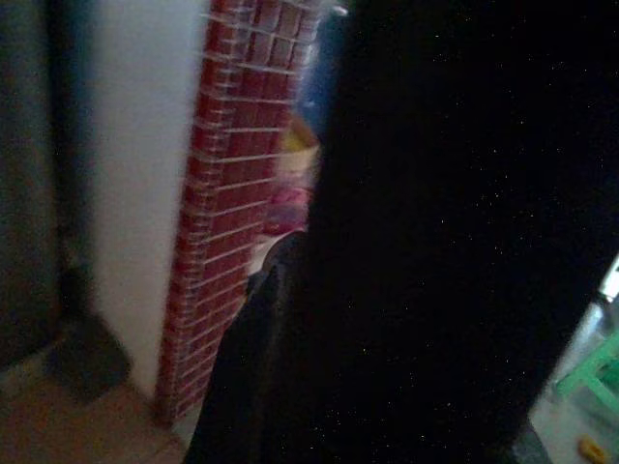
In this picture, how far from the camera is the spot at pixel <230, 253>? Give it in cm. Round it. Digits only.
74

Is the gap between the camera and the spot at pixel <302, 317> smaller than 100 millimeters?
yes

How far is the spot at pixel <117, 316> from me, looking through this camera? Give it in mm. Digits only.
916

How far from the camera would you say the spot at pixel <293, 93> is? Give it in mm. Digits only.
648

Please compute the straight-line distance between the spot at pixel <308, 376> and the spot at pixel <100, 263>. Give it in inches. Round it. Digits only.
38

